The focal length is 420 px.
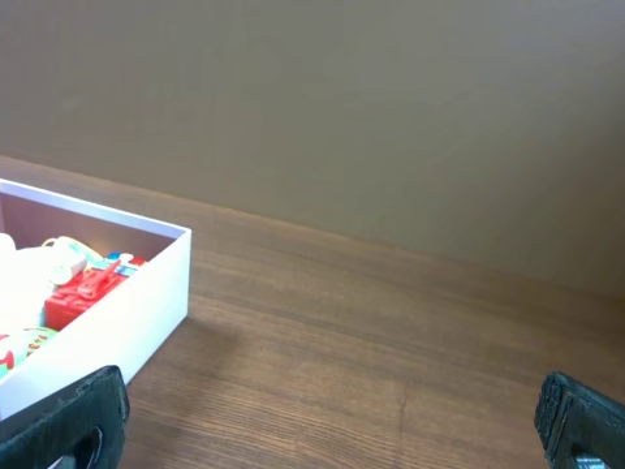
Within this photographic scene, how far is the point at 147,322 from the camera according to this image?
33.6 centimetres

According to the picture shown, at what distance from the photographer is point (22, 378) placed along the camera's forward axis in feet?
0.716

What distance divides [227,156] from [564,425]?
0.578 m

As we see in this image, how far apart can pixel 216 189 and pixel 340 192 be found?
0.185 meters

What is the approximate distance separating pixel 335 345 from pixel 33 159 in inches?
22.34

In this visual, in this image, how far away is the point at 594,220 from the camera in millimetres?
556

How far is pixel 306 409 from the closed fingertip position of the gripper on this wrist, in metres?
0.256

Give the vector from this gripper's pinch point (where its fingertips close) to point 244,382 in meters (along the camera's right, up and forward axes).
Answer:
(-0.061, -0.085, 0.250)

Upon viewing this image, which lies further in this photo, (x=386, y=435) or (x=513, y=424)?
(x=513, y=424)

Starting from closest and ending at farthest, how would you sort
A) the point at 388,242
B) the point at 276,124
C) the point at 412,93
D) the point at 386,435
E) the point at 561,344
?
the point at 386,435 → the point at 561,344 → the point at 412,93 → the point at 276,124 → the point at 388,242

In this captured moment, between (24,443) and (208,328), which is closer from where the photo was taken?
(24,443)

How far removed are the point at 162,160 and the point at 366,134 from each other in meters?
0.302

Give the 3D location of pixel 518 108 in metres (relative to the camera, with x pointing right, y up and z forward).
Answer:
(0.261, 0.158, 0.513)

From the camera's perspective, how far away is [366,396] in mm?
352

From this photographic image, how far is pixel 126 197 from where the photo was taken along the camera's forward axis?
24.49 inches

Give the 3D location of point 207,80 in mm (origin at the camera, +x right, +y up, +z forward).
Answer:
(-139, 206, 572)

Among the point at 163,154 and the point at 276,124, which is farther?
the point at 163,154

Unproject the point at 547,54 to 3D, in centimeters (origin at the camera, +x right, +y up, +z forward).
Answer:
(28.0, 21.5, 48.1)

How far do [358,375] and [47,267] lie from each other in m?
0.260

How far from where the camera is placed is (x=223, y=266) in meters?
0.498

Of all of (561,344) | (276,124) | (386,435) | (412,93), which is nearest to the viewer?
(386,435)

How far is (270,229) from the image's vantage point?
0.605 metres

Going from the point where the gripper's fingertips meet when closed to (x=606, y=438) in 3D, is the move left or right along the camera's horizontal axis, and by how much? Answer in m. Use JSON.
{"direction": "right", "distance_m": 0.044}

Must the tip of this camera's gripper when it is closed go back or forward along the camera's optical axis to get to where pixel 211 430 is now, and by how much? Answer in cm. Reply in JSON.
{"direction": "forward", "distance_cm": 20.6}

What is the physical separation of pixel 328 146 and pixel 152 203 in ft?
0.867

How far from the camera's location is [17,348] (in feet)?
0.865

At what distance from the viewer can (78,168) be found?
0.665 meters
